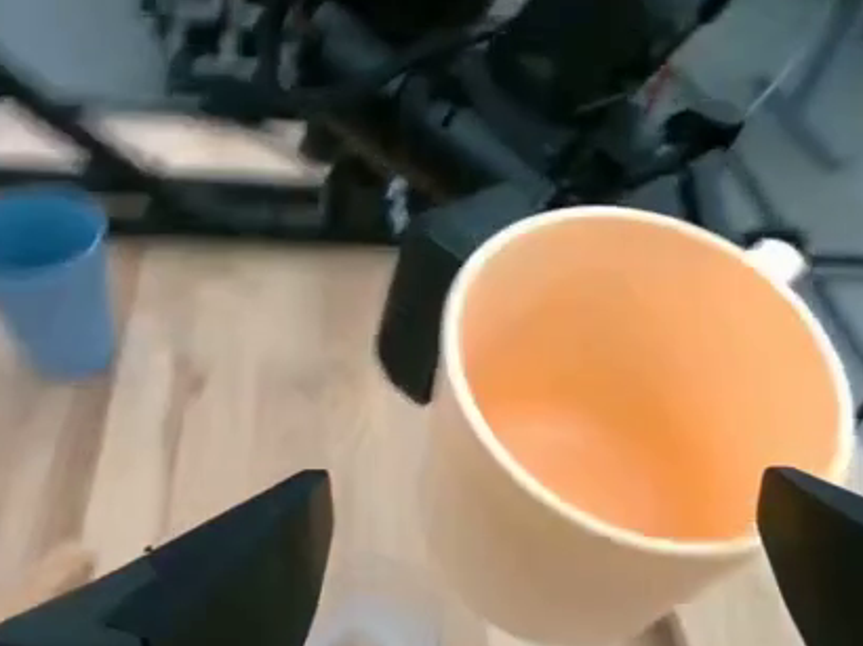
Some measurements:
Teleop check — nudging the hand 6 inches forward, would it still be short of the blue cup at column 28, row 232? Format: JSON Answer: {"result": true}
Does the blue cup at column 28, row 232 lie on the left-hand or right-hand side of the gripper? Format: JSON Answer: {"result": "left"}
